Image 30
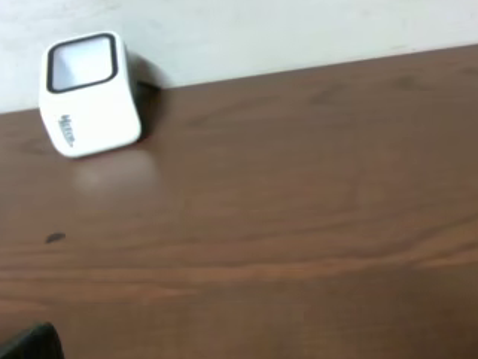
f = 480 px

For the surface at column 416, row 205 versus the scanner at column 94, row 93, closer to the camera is the surface at column 416, row 205.
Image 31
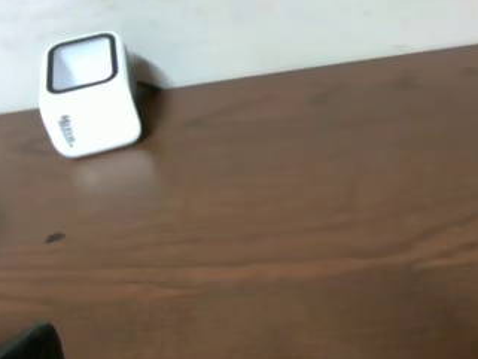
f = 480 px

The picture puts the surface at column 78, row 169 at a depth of 49.9 centimetres.
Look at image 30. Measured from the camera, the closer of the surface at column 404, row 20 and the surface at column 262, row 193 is the surface at column 262, row 193.
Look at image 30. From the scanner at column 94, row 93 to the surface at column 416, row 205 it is 31.8 centimetres.
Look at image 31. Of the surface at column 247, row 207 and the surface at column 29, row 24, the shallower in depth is the surface at column 247, row 207.
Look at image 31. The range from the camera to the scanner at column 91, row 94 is 48.3 centimetres.
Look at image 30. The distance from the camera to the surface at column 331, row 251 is 31.9 centimetres.
